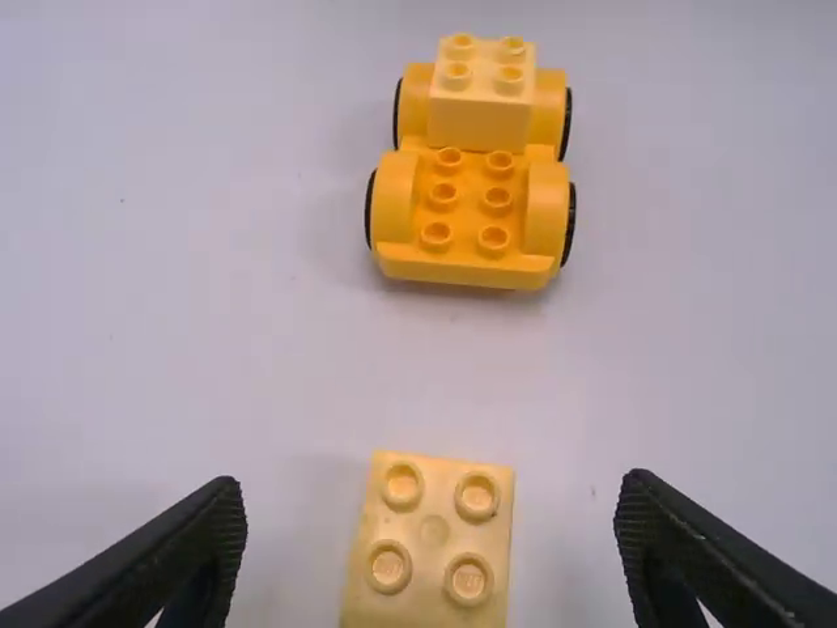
In a depth image where larger numbers mean farther from the camera, which would have the smaller value, the yellow brick located at 484,77 or the yellow studded plastic block located at 428,563? the yellow studded plastic block
Suppose the yellow studded plastic block located at 428,563 and the yellow brick located at 484,77 were shifted, keeping their distances from the camera, so it looked straight through both. Which would be in front, the yellow studded plastic block located at 428,563 or the yellow brick located at 484,77? the yellow studded plastic block
